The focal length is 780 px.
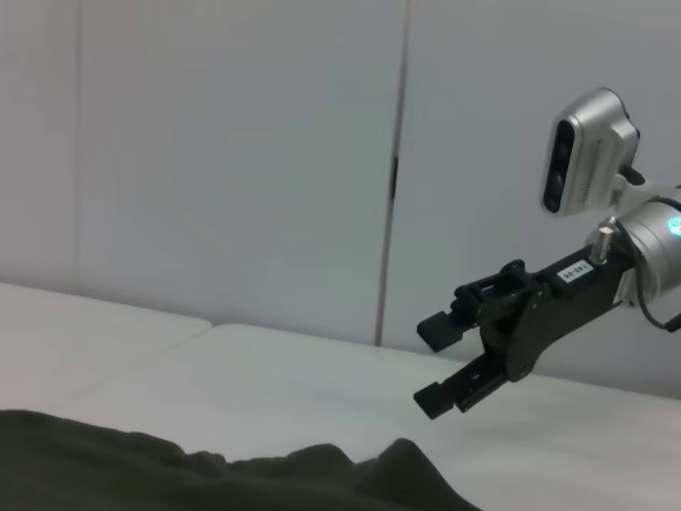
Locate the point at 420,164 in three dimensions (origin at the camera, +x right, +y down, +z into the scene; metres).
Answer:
(0.080, -0.092, 0.797)

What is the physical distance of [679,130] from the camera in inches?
28.55

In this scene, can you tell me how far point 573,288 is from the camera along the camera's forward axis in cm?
51.3

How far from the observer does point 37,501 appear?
1.474ft

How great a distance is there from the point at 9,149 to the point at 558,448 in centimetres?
71.2

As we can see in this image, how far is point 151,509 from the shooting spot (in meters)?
0.450

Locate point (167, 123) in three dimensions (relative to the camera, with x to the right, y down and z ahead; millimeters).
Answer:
(-194, -148, 874)

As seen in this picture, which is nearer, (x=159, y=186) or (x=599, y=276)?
(x=599, y=276)

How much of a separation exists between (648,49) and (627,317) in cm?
24.8

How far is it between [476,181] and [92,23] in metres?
0.464

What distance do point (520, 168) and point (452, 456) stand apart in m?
0.317

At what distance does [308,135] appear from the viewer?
0.827 m

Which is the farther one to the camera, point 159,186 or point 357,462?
point 159,186

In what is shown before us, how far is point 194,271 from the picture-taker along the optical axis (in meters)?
0.894

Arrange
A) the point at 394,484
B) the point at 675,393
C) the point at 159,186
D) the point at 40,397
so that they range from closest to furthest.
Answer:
the point at 394,484
the point at 40,397
the point at 675,393
the point at 159,186

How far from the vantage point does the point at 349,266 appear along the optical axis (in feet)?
2.746

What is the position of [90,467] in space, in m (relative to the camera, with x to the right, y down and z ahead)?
(-0.159, 0.136, 0.493)

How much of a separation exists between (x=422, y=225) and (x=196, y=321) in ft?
0.903

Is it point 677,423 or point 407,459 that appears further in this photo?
point 677,423

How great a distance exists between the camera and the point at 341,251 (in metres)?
0.837

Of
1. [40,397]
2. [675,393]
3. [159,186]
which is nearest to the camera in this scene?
[40,397]

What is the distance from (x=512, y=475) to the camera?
1.804 feet

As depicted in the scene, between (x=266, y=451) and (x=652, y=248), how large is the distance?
294 mm
